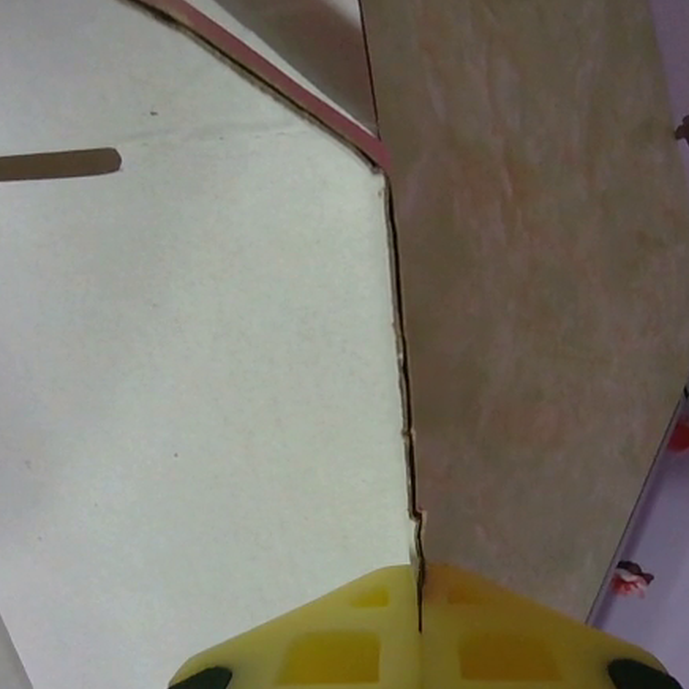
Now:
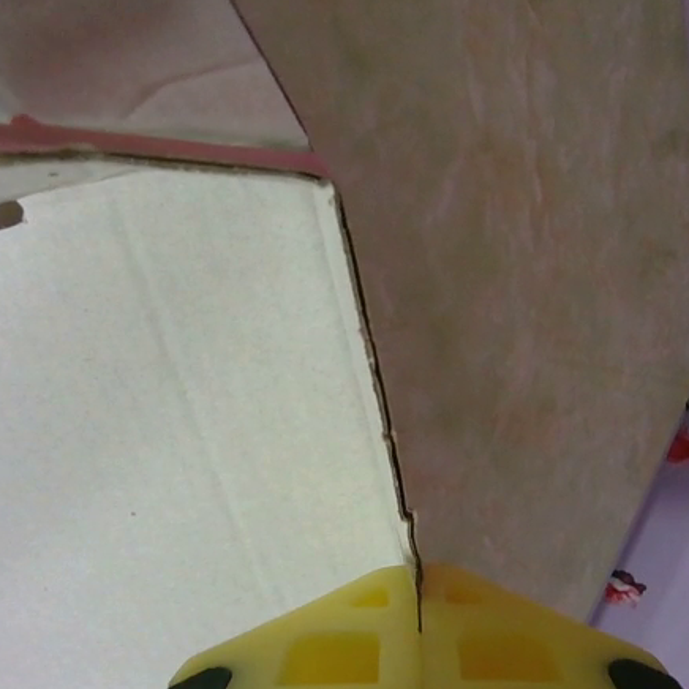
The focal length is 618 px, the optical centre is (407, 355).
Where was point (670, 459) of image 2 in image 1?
[672, 447]
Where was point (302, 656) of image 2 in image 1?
on the gripper
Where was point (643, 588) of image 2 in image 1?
[651, 578]
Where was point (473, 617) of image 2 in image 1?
on the gripper
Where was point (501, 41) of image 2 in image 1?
[458, 42]
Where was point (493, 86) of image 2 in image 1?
[453, 85]
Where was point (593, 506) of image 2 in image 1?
[590, 496]
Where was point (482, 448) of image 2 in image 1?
[467, 439]
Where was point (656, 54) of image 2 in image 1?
[623, 46]
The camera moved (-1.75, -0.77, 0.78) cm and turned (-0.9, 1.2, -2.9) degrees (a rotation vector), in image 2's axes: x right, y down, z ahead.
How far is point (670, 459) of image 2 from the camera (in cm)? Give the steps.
Match in image 1: (672, 447)
Lens distortion: small
With the camera's turn undone = (672, 447) rotated by (0.9, -1.2, 2.9) degrees = (652, 449)
Parallax in x = 652 - 670 = -18 px
Pixels from centre = 652 - 407 = 245 px
Depth = (focal length × move right - pixels from centre × move ahead) / parallax = (618 × (-1.75) - 245 × 0.78) / (-18) = (-1081.5 - 191.1) / (-18) = -1272.6 / (-18) = 70.7 cm
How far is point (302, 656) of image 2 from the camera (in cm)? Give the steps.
Match in image 1: it moves with the camera, so can't triangulate
Depth by eye ≈ 7.0 cm
